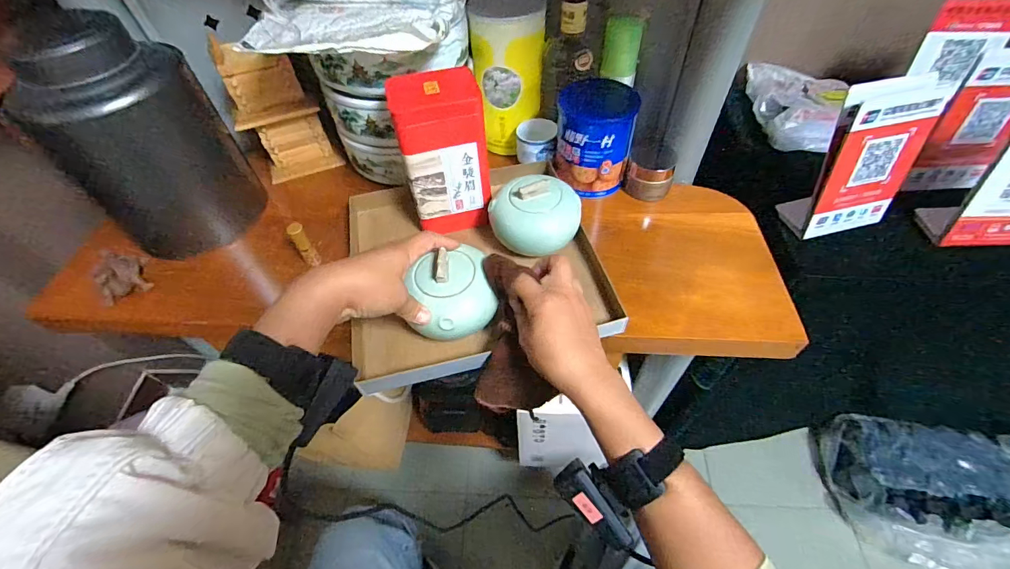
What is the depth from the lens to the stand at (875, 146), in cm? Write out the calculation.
Opposite edges: (913, 77), (812, 238)
Physical span parallel to the image plane ≈ 21.6 cm
Span in pixels = √((913 − 812)² + (238 − 77)²) = 190 px
Focal length ≈ 430 px
Depth = focal length × physical span / span in pixels = 430 × 21.6 / 190 = 48.9 cm
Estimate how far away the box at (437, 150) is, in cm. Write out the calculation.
Opposite edges: (431, 70), (459, 231)
Physical span parallel to the image plane ≈ 19.3 cm
Span in pixels = √((459 − 431)² + (231 − 70)²) = 163 px
Depth = focal length × physical span / span in pixels = 430 × 19.3 / 163 = 50.9 cm
